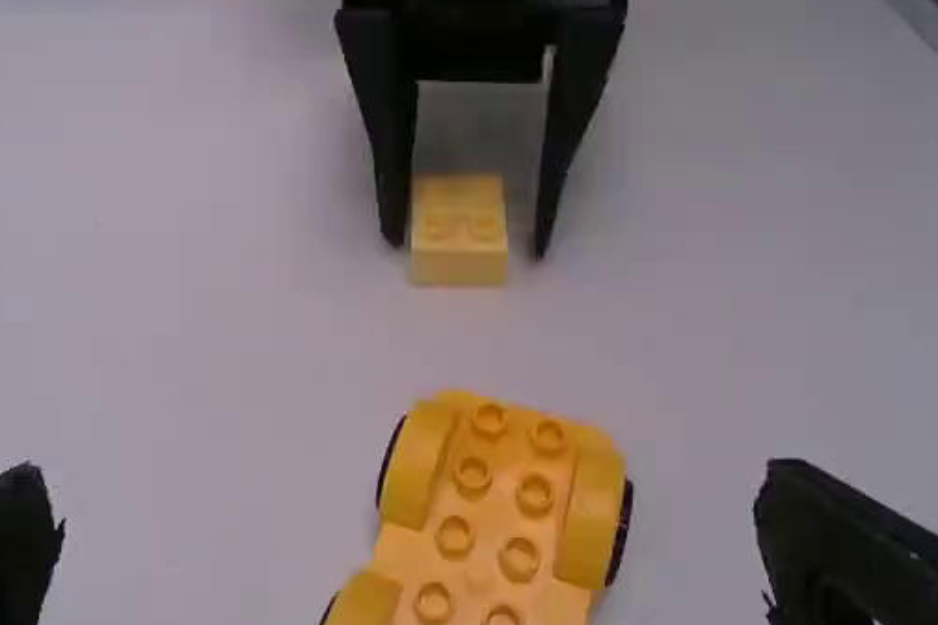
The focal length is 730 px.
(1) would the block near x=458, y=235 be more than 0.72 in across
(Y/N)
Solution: Y.
